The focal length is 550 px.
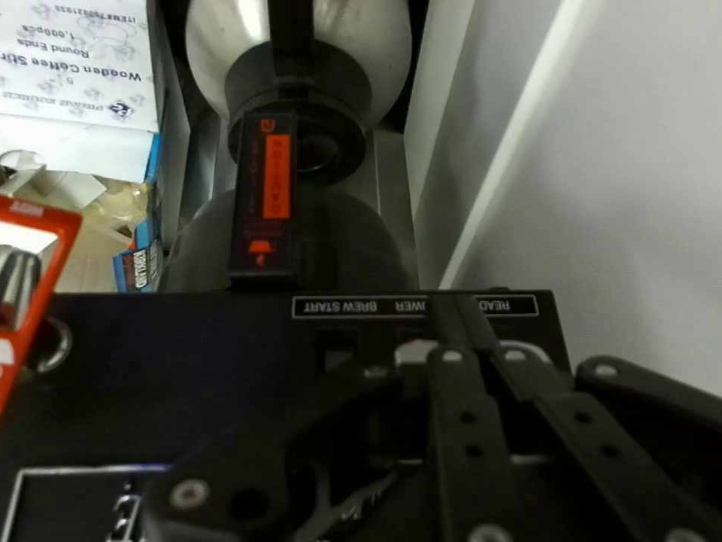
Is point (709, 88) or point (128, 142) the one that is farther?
point (128, 142)

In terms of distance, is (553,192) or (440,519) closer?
(440,519)

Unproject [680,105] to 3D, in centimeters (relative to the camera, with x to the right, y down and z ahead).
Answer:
(13.7, -7.1, 24.1)

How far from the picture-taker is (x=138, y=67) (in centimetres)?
44.1

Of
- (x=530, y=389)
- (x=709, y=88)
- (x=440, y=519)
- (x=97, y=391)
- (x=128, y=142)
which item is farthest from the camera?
(x=128, y=142)

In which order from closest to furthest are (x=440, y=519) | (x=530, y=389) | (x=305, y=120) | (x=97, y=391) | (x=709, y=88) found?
(x=440, y=519) < (x=530, y=389) < (x=97, y=391) < (x=709, y=88) < (x=305, y=120)

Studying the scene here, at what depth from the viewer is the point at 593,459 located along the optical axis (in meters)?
0.088

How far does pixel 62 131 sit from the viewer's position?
0.490 meters

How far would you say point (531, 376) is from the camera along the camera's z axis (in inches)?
4.77

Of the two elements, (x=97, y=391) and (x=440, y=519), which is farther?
(x=97, y=391)

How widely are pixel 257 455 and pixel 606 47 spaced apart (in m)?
0.289

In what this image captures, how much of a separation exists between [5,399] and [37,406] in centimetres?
3.8

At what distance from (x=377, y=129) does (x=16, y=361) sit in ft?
1.459

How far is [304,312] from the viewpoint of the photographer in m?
0.199

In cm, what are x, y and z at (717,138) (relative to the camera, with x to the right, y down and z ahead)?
(14.0, -5.2, 22.1)

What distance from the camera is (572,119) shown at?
335mm

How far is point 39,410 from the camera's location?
17.3cm

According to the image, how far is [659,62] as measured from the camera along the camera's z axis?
25.3 centimetres

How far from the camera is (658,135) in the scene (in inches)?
10.10

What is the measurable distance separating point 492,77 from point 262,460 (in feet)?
1.349

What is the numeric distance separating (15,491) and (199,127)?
0.429 meters

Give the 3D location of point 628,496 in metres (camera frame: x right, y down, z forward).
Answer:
(0.037, 0.031, 0.078)
